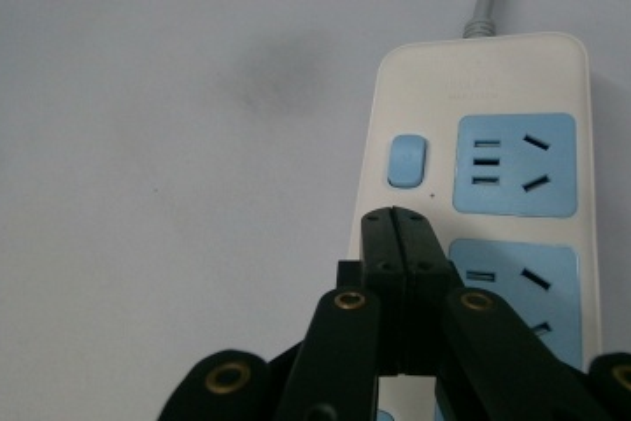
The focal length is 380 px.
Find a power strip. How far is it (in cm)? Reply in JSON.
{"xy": [479, 144], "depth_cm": 12.2}
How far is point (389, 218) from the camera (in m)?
0.10
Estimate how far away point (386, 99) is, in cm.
13.7
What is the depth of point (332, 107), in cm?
17.7
